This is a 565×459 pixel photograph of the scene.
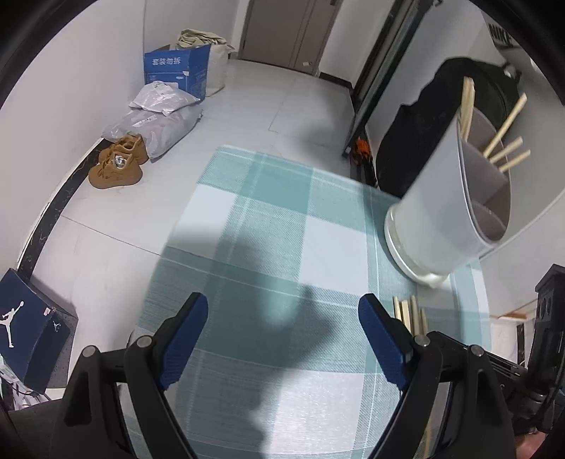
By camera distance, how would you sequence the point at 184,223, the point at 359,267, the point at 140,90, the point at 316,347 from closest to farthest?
the point at 316,347
the point at 184,223
the point at 359,267
the point at 140,90

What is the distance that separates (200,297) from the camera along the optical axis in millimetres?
104

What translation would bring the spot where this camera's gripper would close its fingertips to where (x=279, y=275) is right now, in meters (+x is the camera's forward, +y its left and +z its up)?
(0.051, 0.002, 0.006)

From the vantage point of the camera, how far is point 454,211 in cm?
13.7

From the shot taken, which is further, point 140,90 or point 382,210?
point 140,90

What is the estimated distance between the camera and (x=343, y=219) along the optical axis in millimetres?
233

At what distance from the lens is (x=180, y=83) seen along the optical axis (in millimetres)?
782

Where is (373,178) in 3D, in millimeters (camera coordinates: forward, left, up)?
(895, -413, 283)

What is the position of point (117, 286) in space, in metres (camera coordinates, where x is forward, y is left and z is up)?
(0.496, 0.486, -0.133)

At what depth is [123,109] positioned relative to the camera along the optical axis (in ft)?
2.289

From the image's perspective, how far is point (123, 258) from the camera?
53.9 cm

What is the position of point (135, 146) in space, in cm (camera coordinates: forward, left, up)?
(63.8, 56.2, 36.4)

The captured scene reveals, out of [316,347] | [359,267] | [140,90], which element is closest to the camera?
[316,347]

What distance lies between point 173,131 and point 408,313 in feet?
3.183

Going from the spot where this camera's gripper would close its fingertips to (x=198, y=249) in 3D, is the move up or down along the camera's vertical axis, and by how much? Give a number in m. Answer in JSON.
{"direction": "up", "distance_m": 0.028}

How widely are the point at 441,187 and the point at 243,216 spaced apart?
0.183 meters

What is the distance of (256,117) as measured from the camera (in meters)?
1.062

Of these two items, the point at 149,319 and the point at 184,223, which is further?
the point at 184,223

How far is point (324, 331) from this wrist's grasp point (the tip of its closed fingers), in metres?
0.063

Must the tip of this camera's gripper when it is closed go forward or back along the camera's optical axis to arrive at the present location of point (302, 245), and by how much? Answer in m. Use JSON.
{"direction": "forward", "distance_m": 0.071}

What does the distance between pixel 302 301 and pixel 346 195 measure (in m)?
0.146

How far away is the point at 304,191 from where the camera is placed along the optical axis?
23.9cm

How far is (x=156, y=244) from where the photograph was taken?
0.591 m

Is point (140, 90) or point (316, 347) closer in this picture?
point (316, 347)

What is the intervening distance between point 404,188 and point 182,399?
1.725 feet

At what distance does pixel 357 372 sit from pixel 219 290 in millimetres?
134

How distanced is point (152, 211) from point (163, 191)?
91 mm
